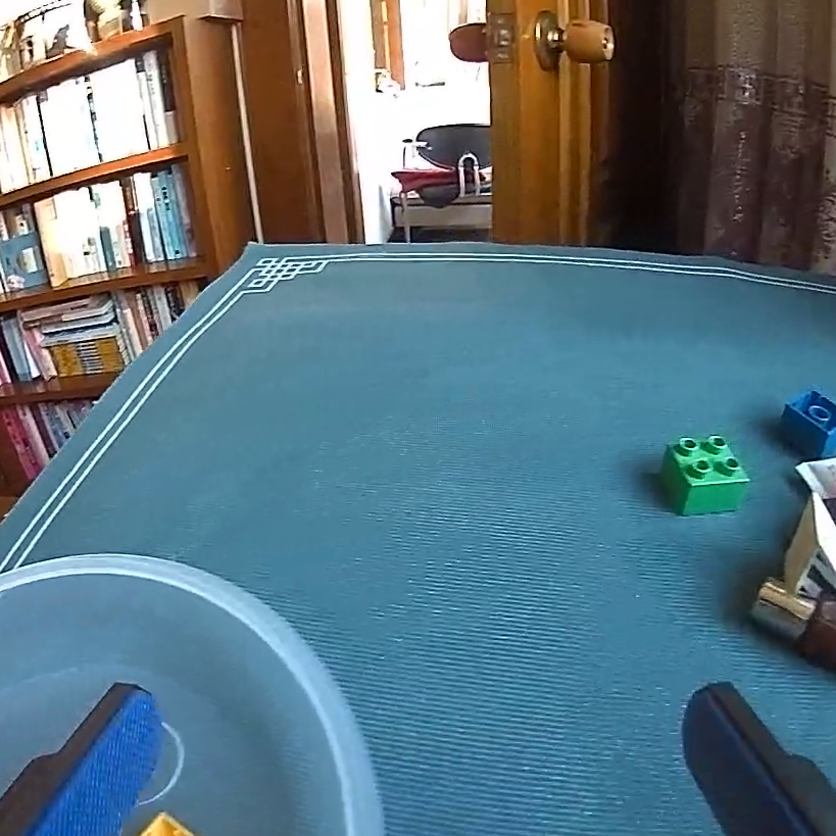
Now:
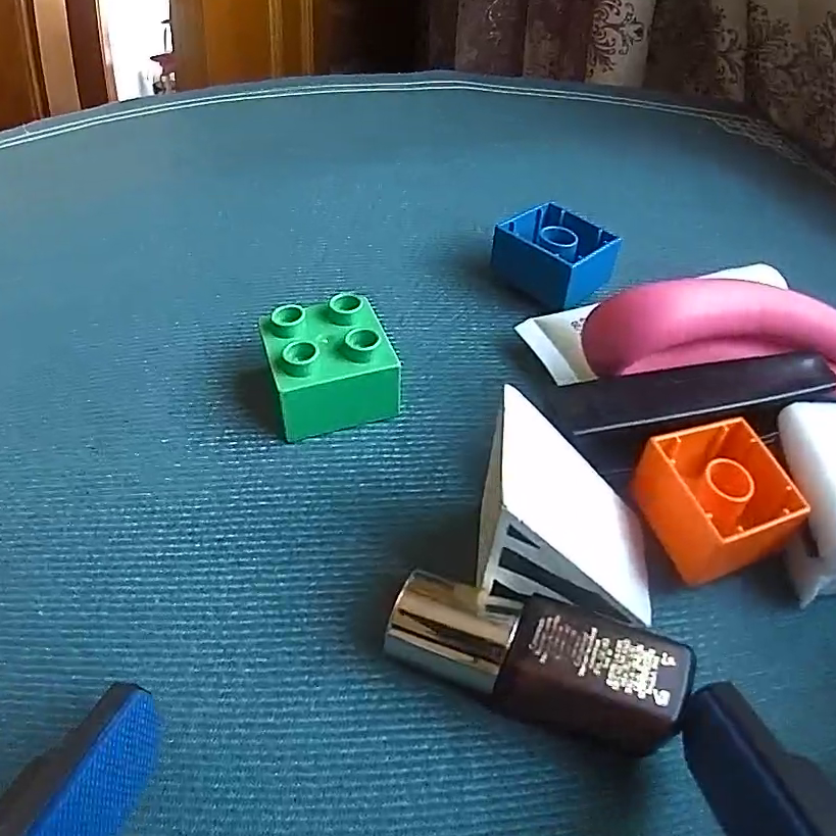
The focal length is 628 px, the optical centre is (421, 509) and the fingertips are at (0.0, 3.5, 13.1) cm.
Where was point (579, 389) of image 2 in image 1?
out of view
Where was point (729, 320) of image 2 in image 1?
out of view
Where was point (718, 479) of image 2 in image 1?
out of view
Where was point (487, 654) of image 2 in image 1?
[800, 618]
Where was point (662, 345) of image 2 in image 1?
out of view
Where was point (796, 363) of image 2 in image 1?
out of view
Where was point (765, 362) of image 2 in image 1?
out of view
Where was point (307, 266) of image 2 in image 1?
[662, 408]
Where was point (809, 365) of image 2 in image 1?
out of view
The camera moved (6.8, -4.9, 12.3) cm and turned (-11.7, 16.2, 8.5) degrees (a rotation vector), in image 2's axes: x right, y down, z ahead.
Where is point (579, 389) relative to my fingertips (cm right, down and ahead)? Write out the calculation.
In image 1: out of view, so can't triangulate
Depth ~ 14.0 cm
Right of the camera ~ 3.7 cm
Down from the camera ~ -2.8 cm
Offset = (right, down, depth) - fingertips = (3.7, -2.8, 14.0) - (0.0, 3.5, 13.1) = (3.7, -6.3, 0.9) cm
Would closing now pinch that exact spot? no
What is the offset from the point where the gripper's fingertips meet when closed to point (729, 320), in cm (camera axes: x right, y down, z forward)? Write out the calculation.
In image 1: out of view, so can't triangulate
Depth ~ 14.1 cm
Right of the camera ~ 7.9 cm
Down from the camera ~ -4.8 cm
Offset = (right, down, depth) - fingertips = (7.9, -4.8, 14.1) - (0.0, 3.5, 13.1) = (7.9, -8.3, 1.0) cm
Would closing now pinch that exact spot? no
